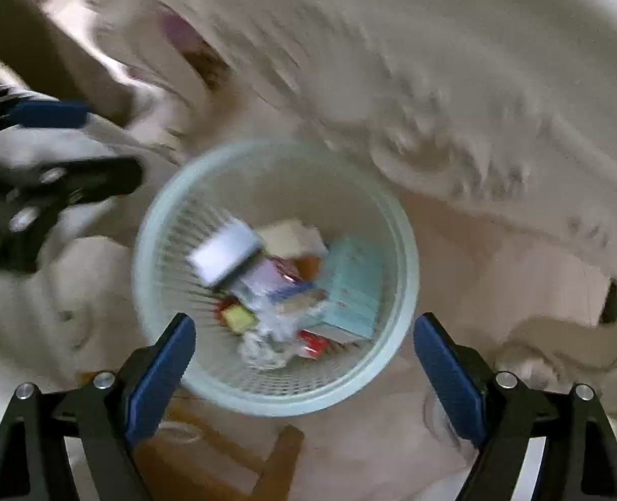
Where in the image do you see the teal box, and how far from the camera (in m)?
(351,287), 0.266 m
Could you tell me how far apart pixel (568,192) and pixel (362,137) really are, in m?
About 0.149 m
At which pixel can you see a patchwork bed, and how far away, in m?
No patchwork bed in view
